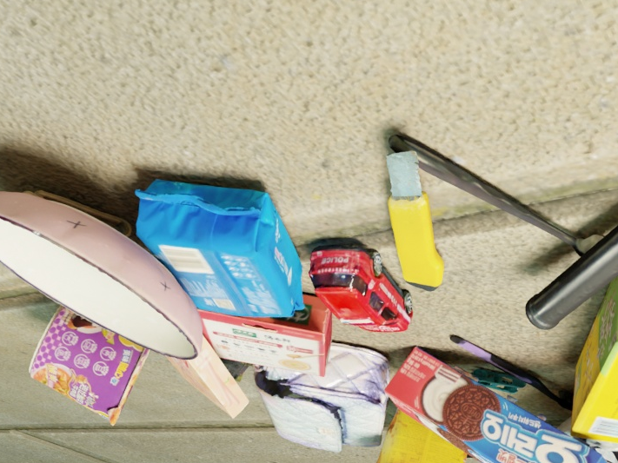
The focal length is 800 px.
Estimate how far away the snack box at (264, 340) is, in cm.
71.5
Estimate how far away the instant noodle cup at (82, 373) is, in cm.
80.9
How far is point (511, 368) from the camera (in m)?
0.763
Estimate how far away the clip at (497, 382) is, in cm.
79.5
